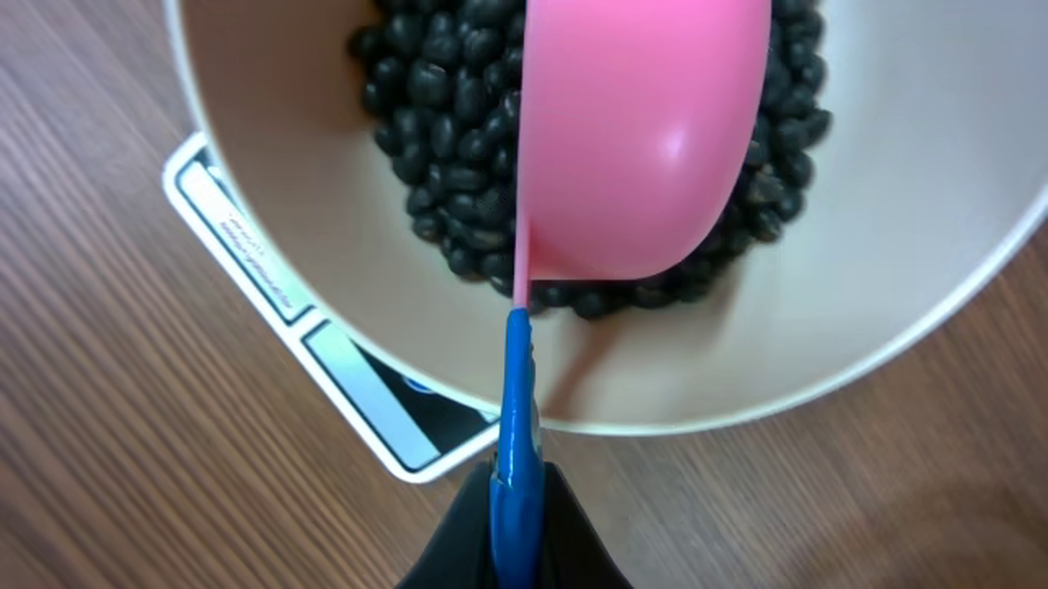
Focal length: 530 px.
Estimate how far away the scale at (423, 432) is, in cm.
19.3
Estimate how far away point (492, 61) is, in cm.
13.3
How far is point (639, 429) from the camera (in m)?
0.104
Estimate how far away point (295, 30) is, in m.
0.121
